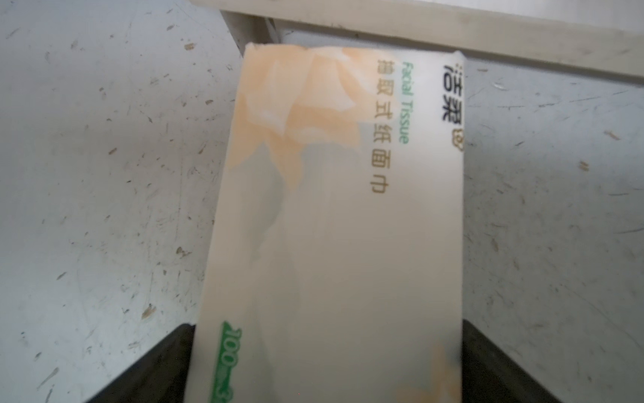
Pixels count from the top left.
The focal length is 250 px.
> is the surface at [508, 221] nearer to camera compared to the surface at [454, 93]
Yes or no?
no
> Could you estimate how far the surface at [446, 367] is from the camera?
roughly 77 mm
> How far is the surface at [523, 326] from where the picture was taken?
roughly 132 mm
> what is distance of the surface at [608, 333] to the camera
roughly 131 mm
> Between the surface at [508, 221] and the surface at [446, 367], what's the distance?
roughly 98 mm
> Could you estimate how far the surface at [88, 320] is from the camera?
roughly 136 mm
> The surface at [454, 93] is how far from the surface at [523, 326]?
roughly 118 mm
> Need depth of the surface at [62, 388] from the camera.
roughly 130 mm
